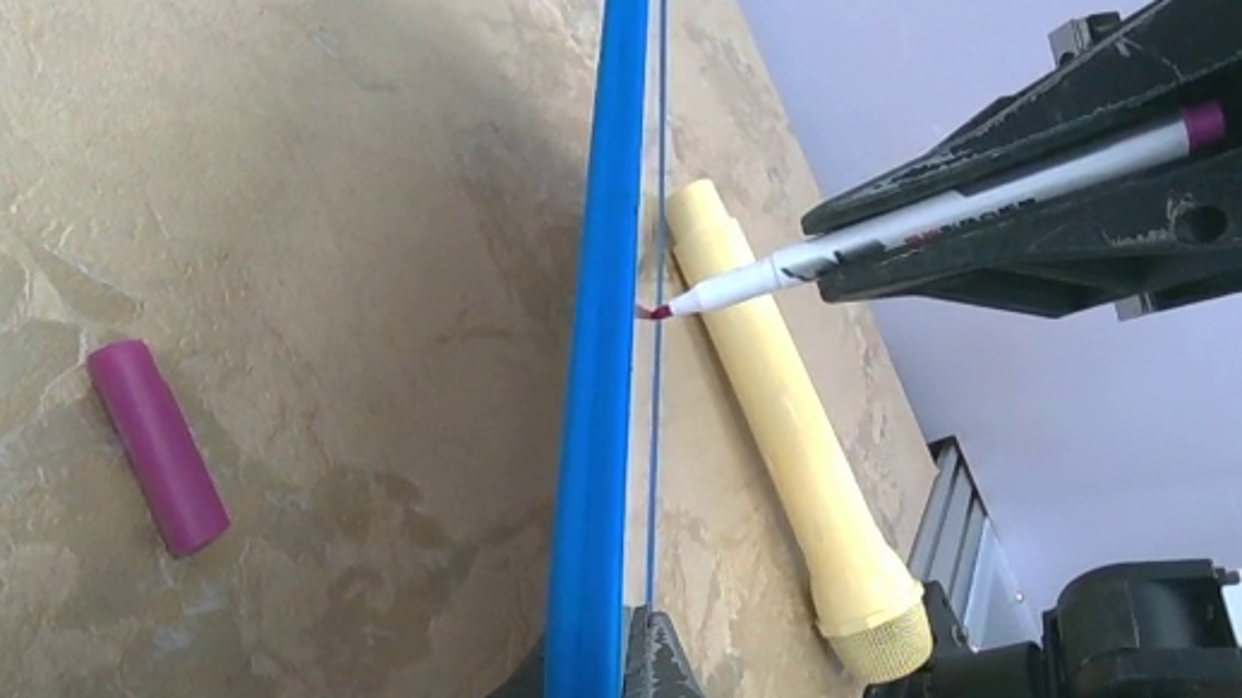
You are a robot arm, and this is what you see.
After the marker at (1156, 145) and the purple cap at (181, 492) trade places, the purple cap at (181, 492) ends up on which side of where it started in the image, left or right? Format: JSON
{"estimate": "right"}
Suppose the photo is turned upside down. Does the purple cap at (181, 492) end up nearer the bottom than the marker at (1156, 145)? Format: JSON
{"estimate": "no"}
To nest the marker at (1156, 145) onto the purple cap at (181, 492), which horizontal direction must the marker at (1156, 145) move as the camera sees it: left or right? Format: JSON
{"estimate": "left"}
